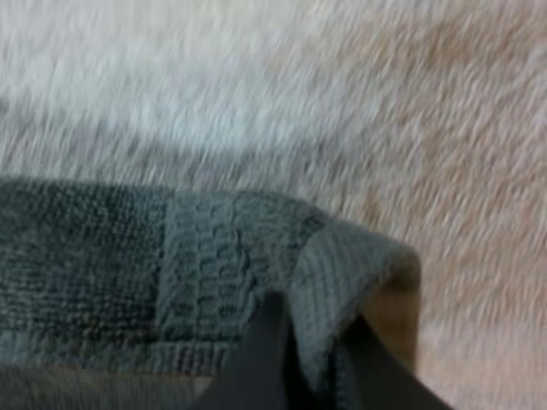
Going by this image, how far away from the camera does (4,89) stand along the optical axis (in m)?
0.19

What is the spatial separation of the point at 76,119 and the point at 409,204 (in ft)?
0.40

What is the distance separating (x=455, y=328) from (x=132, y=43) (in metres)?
0.15

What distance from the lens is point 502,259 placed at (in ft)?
0.55

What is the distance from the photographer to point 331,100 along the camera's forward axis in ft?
0.57

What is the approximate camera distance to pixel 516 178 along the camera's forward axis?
0.542ft

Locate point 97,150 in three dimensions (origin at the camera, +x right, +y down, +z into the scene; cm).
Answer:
(-6.6, -2.2, 18.8)

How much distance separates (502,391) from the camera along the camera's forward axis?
0.557 feet

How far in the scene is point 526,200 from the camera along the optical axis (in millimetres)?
165

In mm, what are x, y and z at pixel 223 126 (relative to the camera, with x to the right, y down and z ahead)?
(-19, -30, 179)

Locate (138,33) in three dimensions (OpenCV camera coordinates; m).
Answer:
(-0.049, -0.063, 0.184)

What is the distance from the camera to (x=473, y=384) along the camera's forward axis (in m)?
0.17

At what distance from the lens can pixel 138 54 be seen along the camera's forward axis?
186mm

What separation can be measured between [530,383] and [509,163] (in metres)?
0.07

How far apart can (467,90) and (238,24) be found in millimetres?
79

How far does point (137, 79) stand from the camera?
0.608 feet

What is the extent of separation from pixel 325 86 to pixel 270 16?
3.0 centimetres

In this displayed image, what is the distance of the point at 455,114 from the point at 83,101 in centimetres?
12.8
